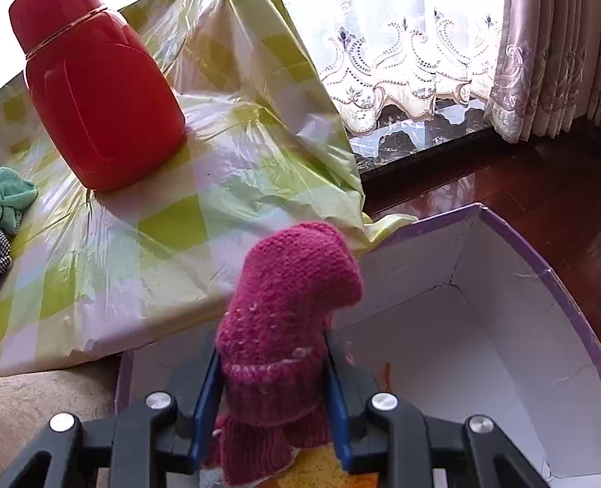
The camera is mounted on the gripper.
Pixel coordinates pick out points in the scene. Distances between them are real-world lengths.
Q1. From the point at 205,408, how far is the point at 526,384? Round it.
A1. 11 inches.

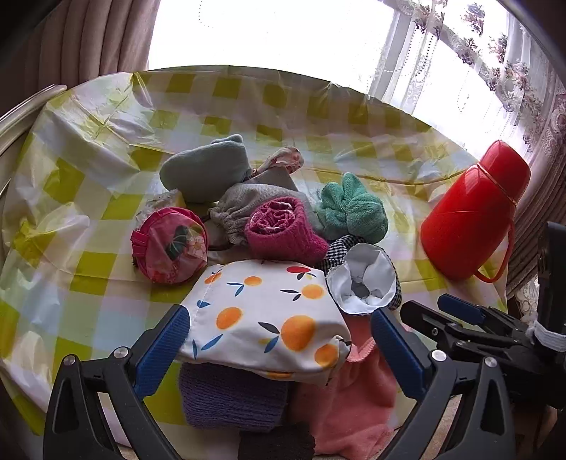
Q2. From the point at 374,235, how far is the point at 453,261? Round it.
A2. 7 inches.

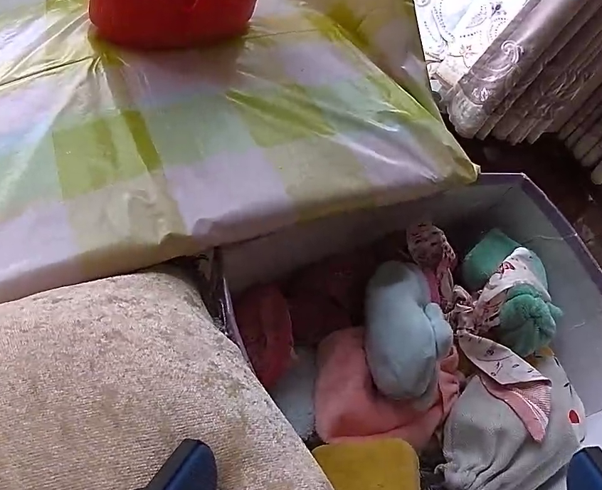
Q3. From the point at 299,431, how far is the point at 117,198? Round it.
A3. 7 inches.

